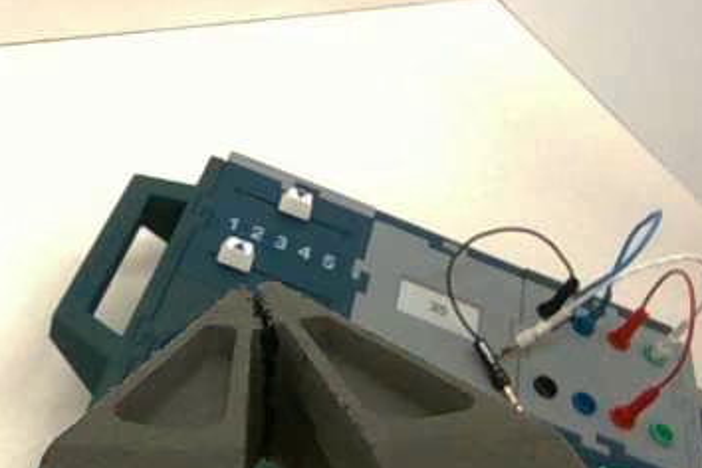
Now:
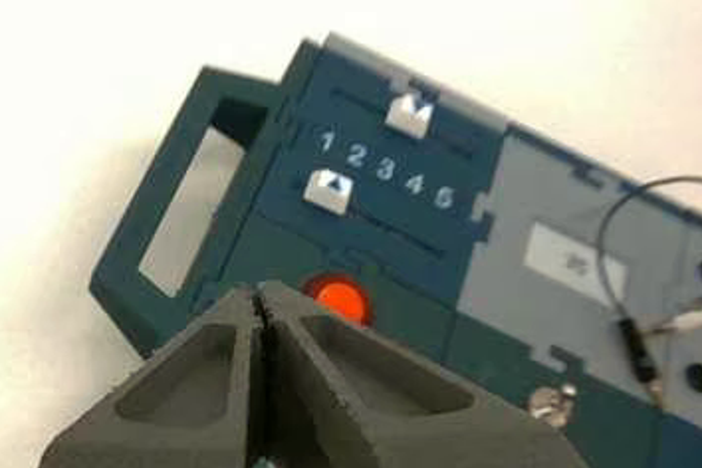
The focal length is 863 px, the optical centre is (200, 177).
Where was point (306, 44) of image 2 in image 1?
[213, 160]
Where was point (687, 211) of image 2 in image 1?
[523, 271]
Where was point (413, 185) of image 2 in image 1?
[303, 253]
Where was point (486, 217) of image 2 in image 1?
[363, 275]
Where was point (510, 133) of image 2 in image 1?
[377, 218]
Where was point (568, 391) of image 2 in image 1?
hidden
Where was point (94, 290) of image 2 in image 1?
[53, 334]
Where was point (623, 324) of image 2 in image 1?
[481, 349]
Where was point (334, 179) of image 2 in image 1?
[240, 243]
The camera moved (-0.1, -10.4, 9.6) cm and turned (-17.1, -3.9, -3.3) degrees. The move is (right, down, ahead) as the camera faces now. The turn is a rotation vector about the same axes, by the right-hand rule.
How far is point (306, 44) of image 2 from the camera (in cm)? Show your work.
Match in image 1: (213, 160)
Lens distortion: small
Without the rotation = (213, 160) rotated by (17.1, 3.9, 3.3) degrees = (283, -105)
Disparity in y = -105 - 44 = -149 px
Pixels from centre = -105 - 177 = -282 px
Depth = (focal length × move down - pixels from centre × move ahead) / disparity = (863 × (-10.4) - (-282) × 9.6) / (-149) = (-8975.2 - (-2707.2)) / (-149) = -6268 / (-149) = 42.1 cm
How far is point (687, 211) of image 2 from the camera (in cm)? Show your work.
Match in image 1: (523, 271)
Lens distortion: small
Without the rotation = (523, 271) rotated by (17.1, 3.9, 3.3) degrees = (597, 31)
Disparity in y = 31 - 211 = -180 px
Pixels from centre = 31 - 177 = -146 px
Depth = (focal length × move down - pixels from centre × move ahead) / disparity = (863 × (-10.4) - (-146) × 9.6) / (-180) = (-8975.2 - (-1401.6)) / (-180) = -7573.6 / (-180) = 42.1 cm
